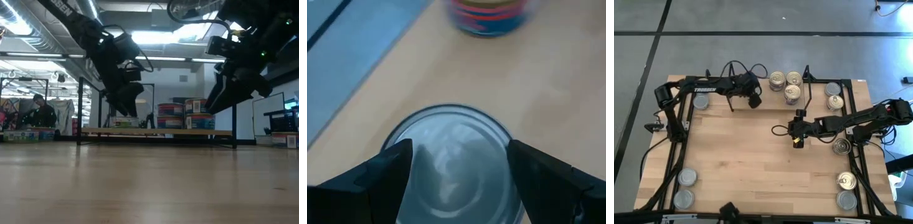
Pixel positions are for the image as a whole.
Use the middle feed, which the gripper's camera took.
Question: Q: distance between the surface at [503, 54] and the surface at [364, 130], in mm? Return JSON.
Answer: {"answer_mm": 125}

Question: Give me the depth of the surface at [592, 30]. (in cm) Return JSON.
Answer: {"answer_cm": 15.9}

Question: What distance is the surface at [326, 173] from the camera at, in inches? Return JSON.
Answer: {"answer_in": 5.8}

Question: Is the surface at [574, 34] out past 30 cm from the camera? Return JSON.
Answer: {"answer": false}

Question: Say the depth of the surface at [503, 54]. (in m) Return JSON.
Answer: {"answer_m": 0.162}

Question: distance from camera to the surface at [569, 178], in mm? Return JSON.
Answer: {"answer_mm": 68}

